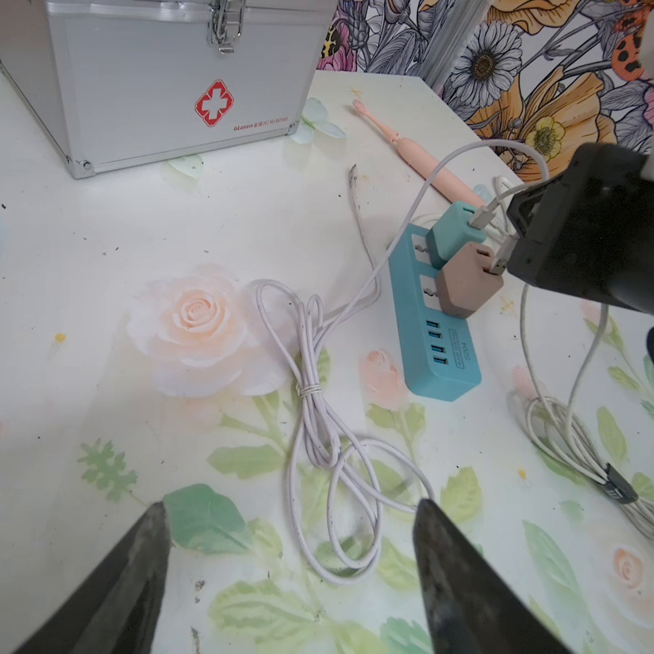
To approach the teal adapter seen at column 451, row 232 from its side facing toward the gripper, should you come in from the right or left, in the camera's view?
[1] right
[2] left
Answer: [2]
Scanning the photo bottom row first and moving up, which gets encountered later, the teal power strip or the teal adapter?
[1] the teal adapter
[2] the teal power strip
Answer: [1]
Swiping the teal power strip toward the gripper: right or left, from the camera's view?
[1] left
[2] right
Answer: [1]
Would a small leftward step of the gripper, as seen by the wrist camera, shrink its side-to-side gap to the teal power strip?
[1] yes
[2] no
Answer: [2]
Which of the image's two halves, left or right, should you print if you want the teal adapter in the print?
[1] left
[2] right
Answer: [2]
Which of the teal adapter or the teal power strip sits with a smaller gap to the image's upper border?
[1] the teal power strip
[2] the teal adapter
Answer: [2]
